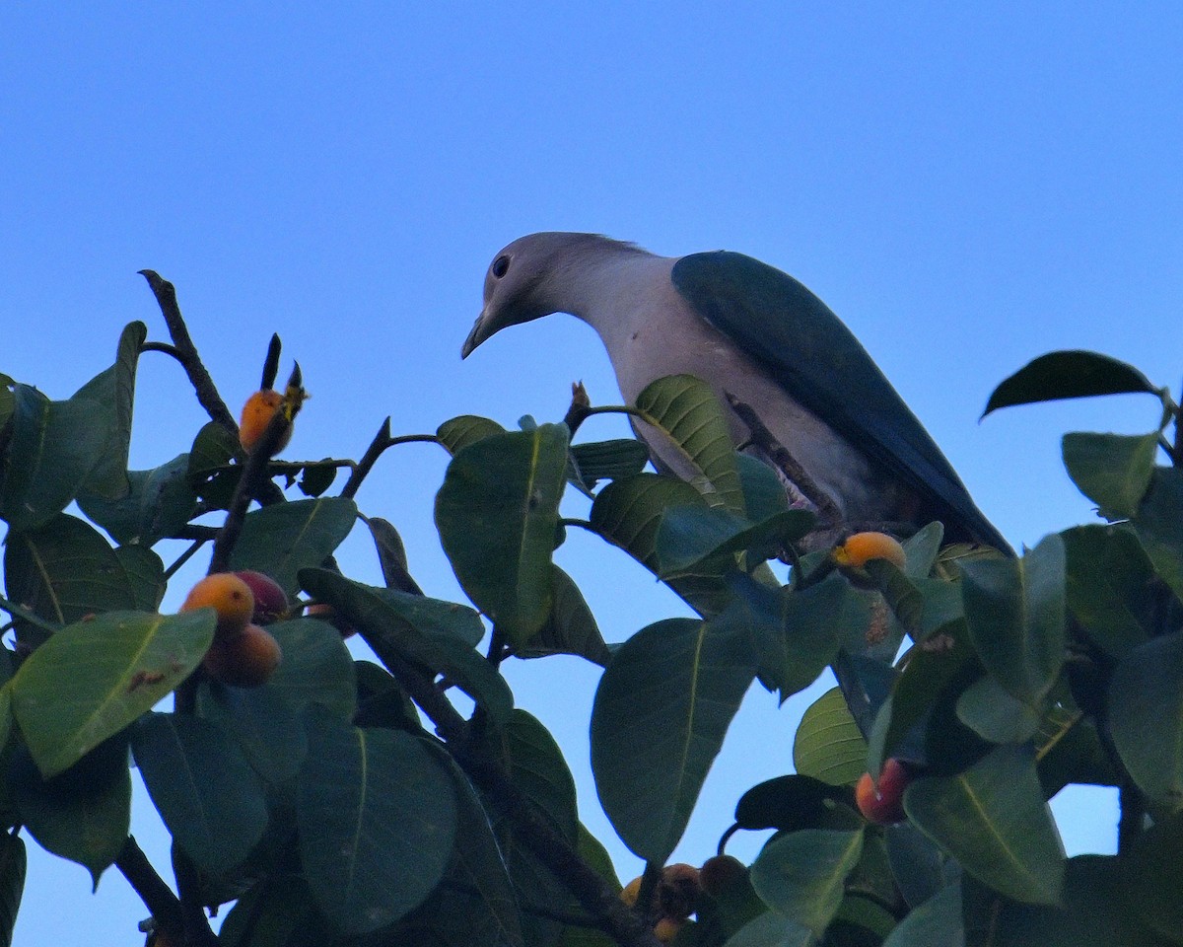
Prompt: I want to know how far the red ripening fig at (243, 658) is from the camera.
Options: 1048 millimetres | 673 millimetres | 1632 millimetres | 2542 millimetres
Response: 1048 millimetres

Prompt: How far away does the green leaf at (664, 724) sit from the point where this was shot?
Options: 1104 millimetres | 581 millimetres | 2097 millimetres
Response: 1104 millimetres

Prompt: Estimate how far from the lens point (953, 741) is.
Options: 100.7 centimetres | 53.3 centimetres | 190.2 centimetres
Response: 100.7 centimetres

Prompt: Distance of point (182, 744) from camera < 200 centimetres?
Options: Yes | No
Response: Yes

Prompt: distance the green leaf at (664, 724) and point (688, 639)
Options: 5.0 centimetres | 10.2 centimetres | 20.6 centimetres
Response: 5.0 centimetres

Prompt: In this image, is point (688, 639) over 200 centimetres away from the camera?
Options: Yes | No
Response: No

